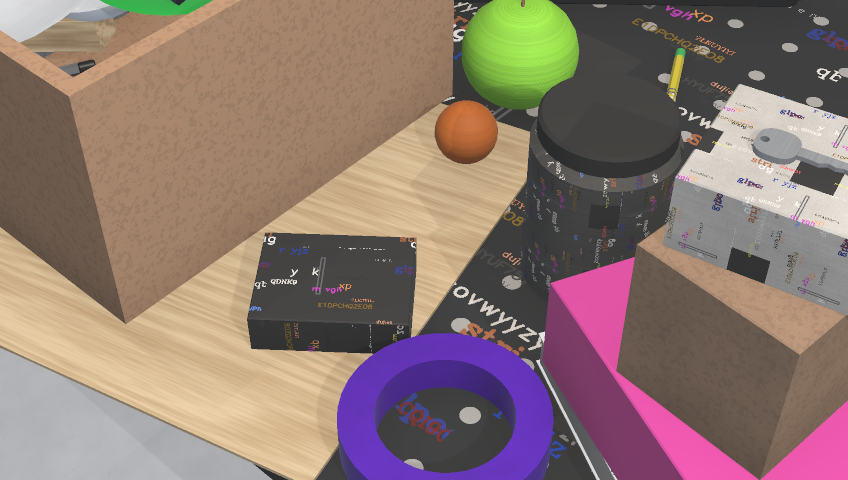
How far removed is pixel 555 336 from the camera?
660mm

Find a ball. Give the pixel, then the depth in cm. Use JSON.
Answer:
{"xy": [466, 132], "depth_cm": 81.6}

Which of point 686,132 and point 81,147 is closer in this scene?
point 81,147

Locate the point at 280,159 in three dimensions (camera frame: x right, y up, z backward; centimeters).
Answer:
(-9.0, 5.1, -78.2)

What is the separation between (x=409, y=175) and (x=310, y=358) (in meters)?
0.172

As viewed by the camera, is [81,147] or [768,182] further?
[81,147]

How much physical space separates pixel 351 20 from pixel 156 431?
0.872 meters

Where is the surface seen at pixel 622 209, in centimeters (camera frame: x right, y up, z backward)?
(10.9, 1.7, -68.1)

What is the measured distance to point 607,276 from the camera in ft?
2.129

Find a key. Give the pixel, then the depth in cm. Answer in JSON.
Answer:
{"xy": [791, 150], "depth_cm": 51.8}

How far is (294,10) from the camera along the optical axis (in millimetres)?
725

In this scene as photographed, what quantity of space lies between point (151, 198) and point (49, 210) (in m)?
0.068

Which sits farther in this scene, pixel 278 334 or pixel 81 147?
pixel 278 334

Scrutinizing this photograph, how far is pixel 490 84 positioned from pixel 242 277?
0.732 feet

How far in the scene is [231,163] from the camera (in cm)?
74.6

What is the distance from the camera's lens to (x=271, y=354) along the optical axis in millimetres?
724

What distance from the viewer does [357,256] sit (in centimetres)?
74.4

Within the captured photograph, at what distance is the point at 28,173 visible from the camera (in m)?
0.718

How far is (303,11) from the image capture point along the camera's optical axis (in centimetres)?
73.1
